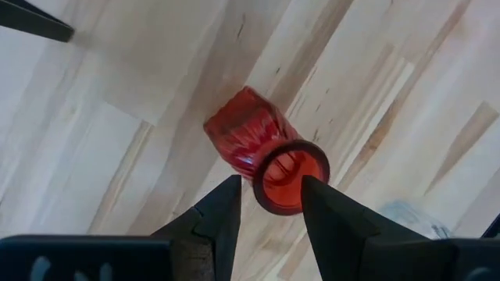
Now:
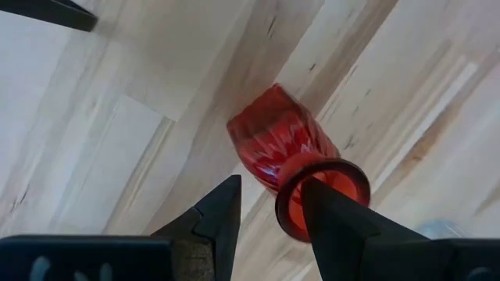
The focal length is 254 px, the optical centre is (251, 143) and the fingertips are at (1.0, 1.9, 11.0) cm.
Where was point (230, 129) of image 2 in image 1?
[207, 129]
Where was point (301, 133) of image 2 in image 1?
[271, 125]
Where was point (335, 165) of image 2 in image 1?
[300, 147]
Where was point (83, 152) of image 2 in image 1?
[62, 159]
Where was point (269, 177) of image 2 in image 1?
[245, 164]
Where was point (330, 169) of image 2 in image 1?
[296, 150]
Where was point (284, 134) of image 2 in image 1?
[257, 128]
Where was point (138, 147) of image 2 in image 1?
[118, 153]
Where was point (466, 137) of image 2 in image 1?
[411, 127]
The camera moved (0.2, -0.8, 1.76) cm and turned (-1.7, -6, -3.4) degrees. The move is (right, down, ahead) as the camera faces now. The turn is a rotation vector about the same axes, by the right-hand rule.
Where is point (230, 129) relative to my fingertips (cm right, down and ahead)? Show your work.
Same point in image 1: (207, 129)
Lens distortion: small
Without the rotation = (207, 129) rotated by (1.7, 6, 3.4) degrees = (235, 120)
Shift in y = 120 − 129 = -9 px, too small to triangulate
Depth by eye ≈ 17.5 cm
Right of the camera = (x − centre x) × depth / focal length = (230 − 251) × 17.5 / 254 = -1.4 cm
Down from the camera = (y − centre y) × depth / focal length = (129 − 143) × 17.5 / 254 = -1.0 cm
Offset = (right, down, depth) − fingertips = (-1.4, -1.0, 17.5) − (1.0, 1.9, 11.0) = (-2.4, -2.9, 6.5) cm
Between the fingers? no
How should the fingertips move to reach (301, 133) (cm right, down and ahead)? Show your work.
Same point in image 1: (271, 125)
Lens distortion: small, but the parallax is too slight for a reliable depth
Depth by eye ≈ 12.5 cm
Right of the camera = (x − centre x) × depth / focal length = (301 − 251) × 12.5 / 254 = 2.5 cm
Down from the camera = (y − centre y) × depth / focal length = (133 − 143) × 12.5 / 254 = -0.5 cm
Offset = (right, down, depth) − fingertips = (2.5, -0.5, 12.5) − (1.0, 1.9, 11.0) = (1.5, -2.4, 1.5) cm
Between the fingers? no
